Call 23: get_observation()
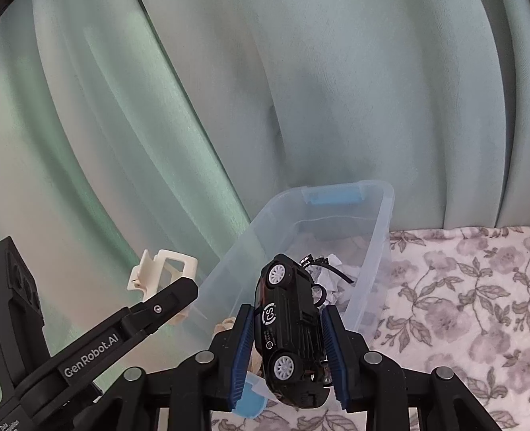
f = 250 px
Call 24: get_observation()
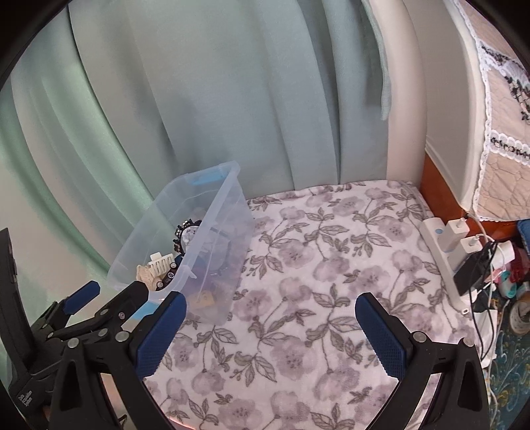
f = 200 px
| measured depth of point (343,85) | 26 cm |
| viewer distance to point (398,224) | 33 cm |
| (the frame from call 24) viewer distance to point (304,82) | 27 cm |
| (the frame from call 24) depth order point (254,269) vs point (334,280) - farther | point (254,269) |
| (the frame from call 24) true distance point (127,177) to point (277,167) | 39 cm |
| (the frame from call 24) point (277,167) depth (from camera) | 46 cm |
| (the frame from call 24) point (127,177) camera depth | 42 cm |
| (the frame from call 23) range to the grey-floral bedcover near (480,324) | 20 cm |
